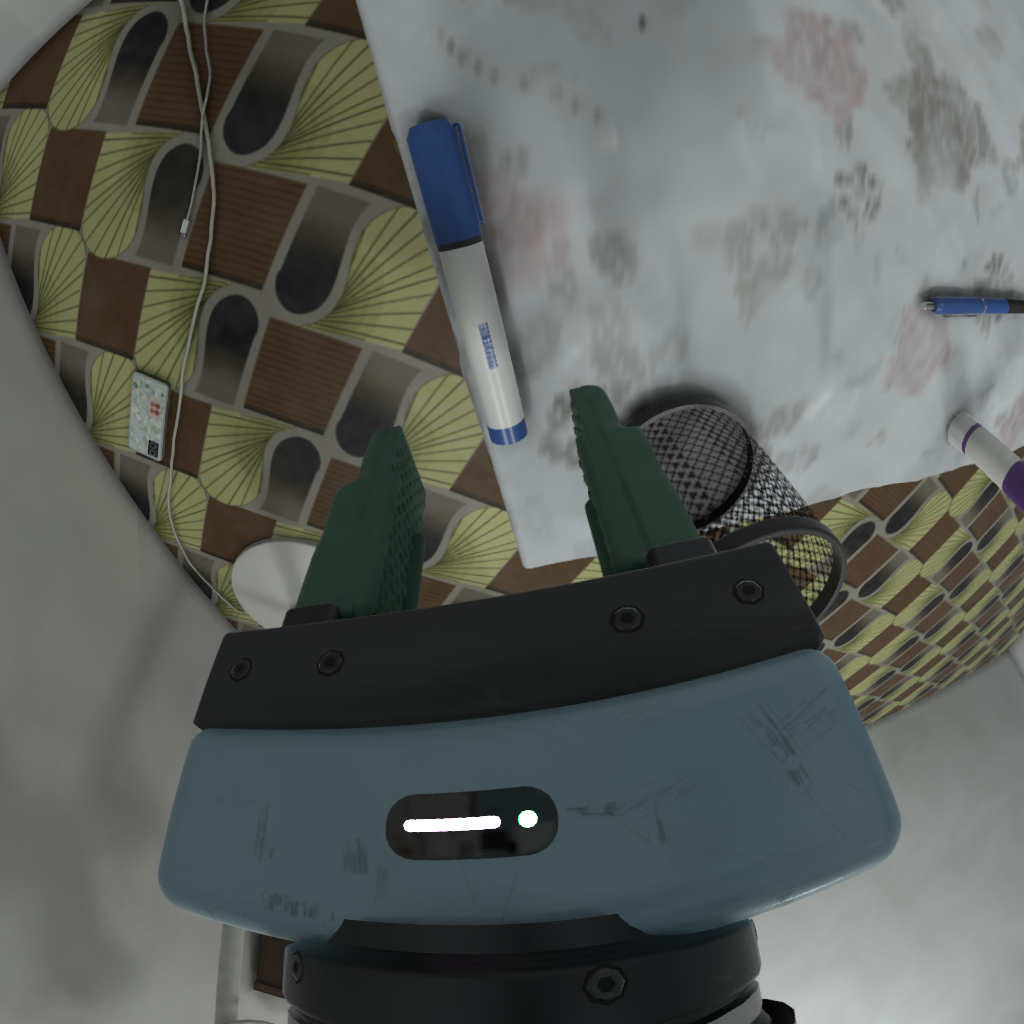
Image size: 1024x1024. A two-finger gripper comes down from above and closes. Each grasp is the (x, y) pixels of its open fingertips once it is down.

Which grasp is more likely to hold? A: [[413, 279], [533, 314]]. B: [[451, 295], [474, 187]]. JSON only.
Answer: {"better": "A", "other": "too_narrow"}

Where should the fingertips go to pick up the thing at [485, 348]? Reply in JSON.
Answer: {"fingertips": [[425, 298], [521, 276]]}

